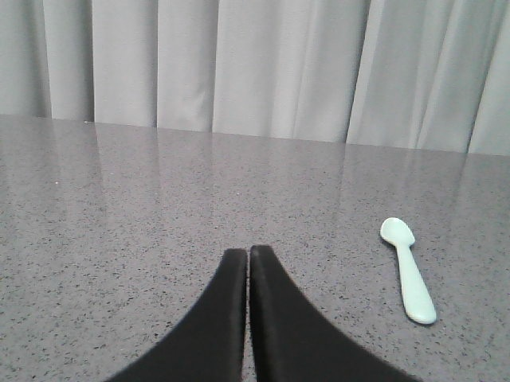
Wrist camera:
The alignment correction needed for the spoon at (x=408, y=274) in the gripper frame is 5.6 in right and 5.2 in down.
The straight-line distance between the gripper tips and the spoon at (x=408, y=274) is 10.4 in.
